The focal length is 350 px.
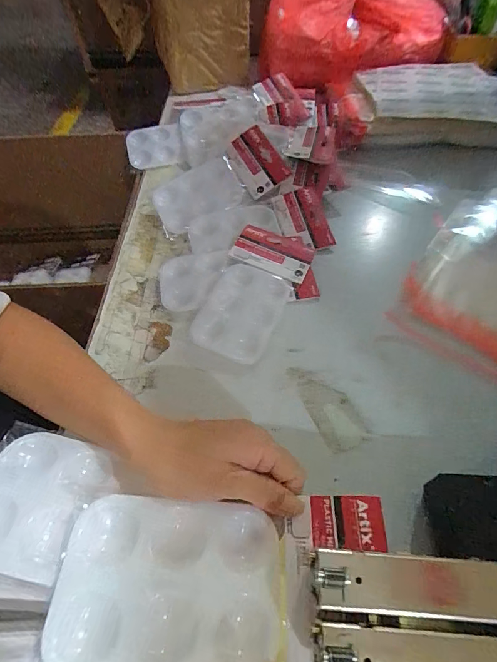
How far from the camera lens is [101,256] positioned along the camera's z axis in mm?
912

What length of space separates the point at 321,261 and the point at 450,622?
393 mm

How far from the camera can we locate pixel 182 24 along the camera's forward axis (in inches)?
27.09

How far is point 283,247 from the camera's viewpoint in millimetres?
454

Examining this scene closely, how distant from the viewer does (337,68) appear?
0.640m

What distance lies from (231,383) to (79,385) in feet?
0.510

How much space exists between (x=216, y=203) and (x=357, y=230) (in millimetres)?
204

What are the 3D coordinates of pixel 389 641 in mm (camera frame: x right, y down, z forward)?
(66, 144, 162)

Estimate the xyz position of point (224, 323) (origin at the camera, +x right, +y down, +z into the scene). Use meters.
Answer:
(-0.027, -0.009, 0.394)

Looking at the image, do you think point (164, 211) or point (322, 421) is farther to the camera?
point (164, 211)

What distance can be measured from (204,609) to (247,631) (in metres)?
0.026

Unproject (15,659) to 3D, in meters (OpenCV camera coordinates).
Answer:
(-0.121, 0.170, 0.181)

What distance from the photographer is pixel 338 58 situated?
607 mm

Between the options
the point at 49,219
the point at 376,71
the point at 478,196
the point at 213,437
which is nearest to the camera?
the point at 213,437

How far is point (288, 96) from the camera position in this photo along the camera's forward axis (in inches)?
23.54

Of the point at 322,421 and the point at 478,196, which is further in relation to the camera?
the point at 478,196

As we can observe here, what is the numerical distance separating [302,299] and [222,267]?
0.107 metres

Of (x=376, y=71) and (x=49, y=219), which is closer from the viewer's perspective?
(x=376, y=71)

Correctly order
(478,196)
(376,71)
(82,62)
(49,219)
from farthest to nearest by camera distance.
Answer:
1. (82,62)
2. (49,219)
3. (376,71)
4. (478,196)

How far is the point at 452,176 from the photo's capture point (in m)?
0.637

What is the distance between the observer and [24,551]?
0.207 m

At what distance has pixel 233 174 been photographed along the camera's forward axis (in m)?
0.511

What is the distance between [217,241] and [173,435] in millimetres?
300
